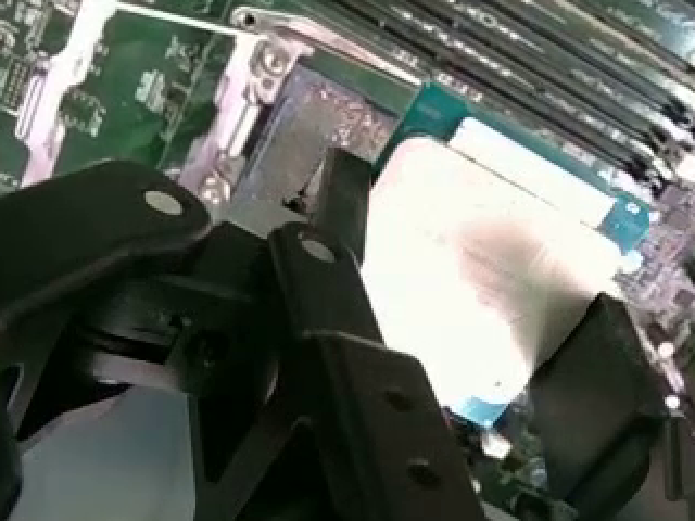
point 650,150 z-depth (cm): 26.4
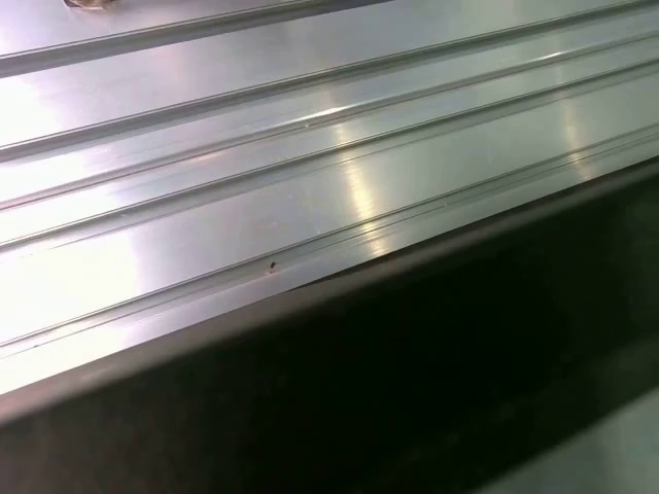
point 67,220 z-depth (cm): 17.7
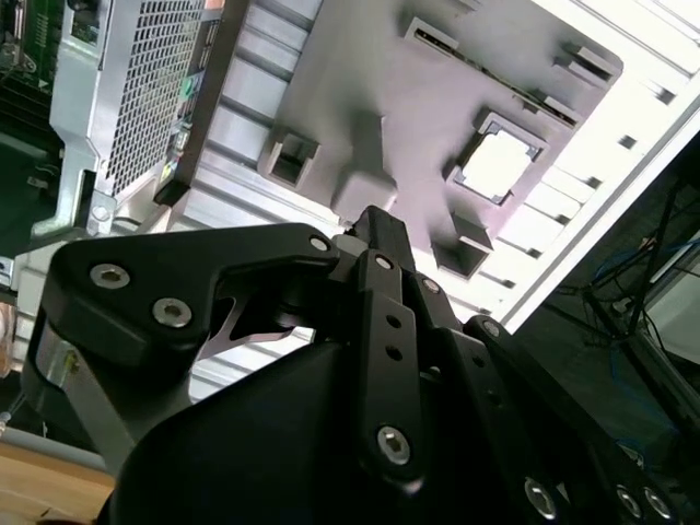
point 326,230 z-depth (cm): 40.5
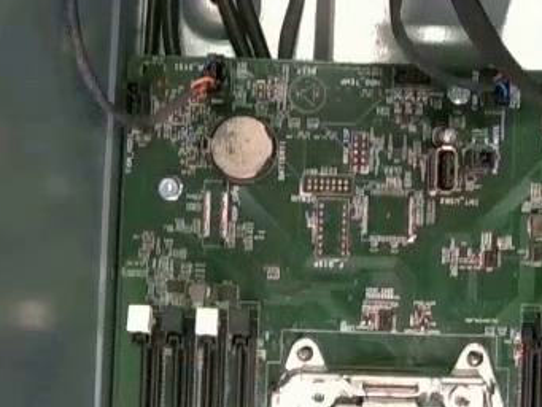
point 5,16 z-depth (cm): 14.9
